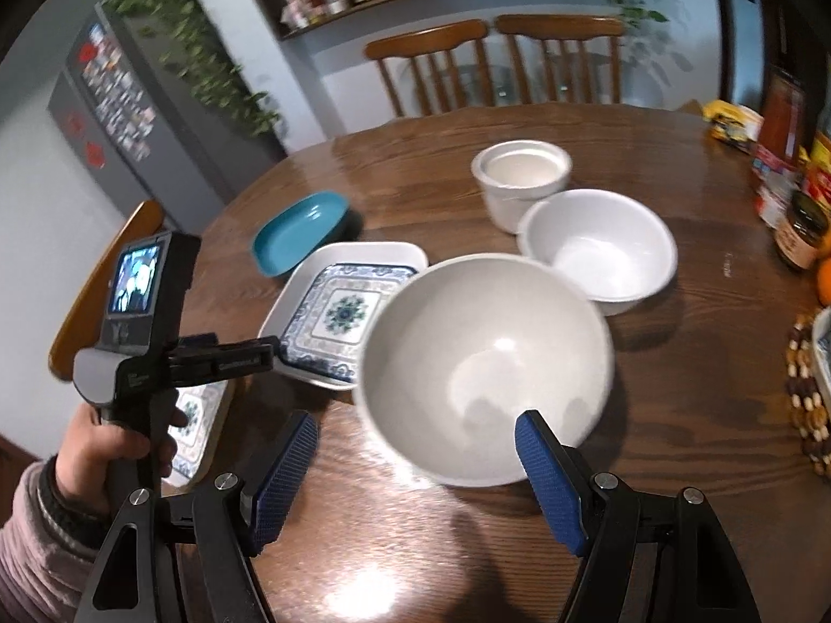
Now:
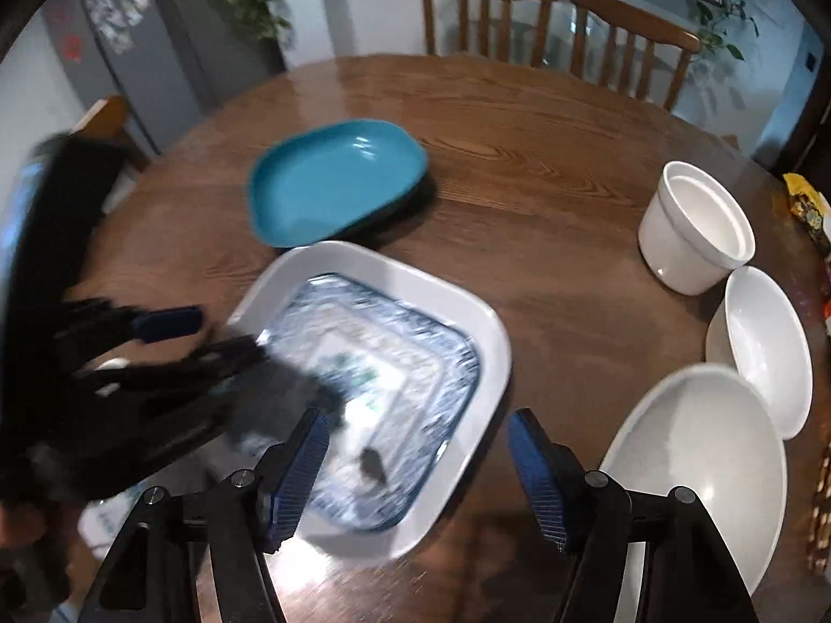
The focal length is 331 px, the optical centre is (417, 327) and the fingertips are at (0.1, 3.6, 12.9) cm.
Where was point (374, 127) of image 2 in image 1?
[319, 197]
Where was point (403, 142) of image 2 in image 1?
[336, 201]
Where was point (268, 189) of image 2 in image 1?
[264, 250]
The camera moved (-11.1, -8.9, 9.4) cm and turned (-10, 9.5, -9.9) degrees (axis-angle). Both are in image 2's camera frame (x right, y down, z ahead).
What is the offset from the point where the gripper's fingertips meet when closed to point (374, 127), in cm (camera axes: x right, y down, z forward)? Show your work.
Same point in image 1: (319, 197)
Lens distortion: large, but it mostly cancels out here
Without the rotation = (319, 197) rotated by (10, -9.5, 9.9) degrees = (276, 90)
Disparity in x = 276 − 374 = -98 px
Pixels from centre = 276 − 417 = -141 px
Depth = (focal length × move right − pixels from centre × move ahead) / disparity = (331 × (-11.1) − (-141) × 9.4) / (-98) = (-3674.1 − (-1325.4)) / (-98) = -2348.7 / (-98) = 24.0 cm
Right of the camera ≈ -3.6 cm
Down from the camera ≈ -16.9 cm
Offset = (right, down, depth) − fingertips = (-3.6, -16.9, 24.0) − (0.1, 3.6, 12.9) = (-3.7, -20.5, 11.1) cm
Is that point where the fingertips would close? no
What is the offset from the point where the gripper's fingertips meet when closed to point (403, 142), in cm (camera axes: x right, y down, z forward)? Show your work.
Same point in image 1: (336, 201)
Lens distortion: too large to triangulate
Estimated depth ≈ 22.4 cm
Right of the camera ≈ -1.0 cm
Down from the camera ≈ -14.2 cm
Offset = (right, down, depth) − fingertips = (-1.0, -14.2, 22.4) − (0.1, 3.6, 12.9) = (-1.1, -17.8, 9.5) cm
Is that point where the fingertips would close? no
